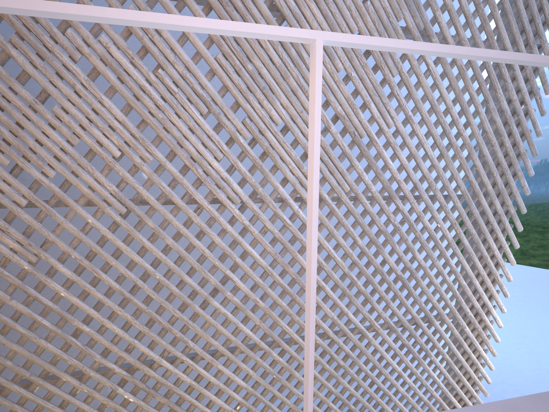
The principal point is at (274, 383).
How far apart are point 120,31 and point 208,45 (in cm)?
126

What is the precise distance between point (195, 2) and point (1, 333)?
5.12 feet

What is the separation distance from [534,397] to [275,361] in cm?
186

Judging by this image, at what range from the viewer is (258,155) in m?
3.20

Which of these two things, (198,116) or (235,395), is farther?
(235,395)

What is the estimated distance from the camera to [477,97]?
2451 millimetres

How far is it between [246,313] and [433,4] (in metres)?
1.76

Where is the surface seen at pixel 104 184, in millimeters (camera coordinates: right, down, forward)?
(-702, -824, 1826)

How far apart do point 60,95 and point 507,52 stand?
1705 millimetres

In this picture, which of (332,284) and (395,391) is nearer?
(395,391)

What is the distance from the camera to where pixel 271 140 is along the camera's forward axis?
6.74 ft

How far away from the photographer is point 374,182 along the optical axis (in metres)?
2.43

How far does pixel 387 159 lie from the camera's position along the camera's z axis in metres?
2.34

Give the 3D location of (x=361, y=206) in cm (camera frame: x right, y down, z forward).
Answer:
(71, -144, 360)

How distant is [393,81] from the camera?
7.24 ft

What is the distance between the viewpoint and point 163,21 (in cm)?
42

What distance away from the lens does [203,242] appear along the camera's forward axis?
3295mm

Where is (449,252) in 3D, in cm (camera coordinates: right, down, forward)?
(160, -120, 404)

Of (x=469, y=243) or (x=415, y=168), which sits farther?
(x=469, y=243)

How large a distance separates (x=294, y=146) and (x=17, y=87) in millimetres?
1175

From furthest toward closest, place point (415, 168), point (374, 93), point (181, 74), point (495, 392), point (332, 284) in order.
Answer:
point (495, 392), point (332, 284), point (415, 168), point (374, 93), point (181, 74)

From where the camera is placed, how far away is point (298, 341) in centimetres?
251

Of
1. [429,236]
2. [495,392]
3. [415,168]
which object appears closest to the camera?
[415,168]
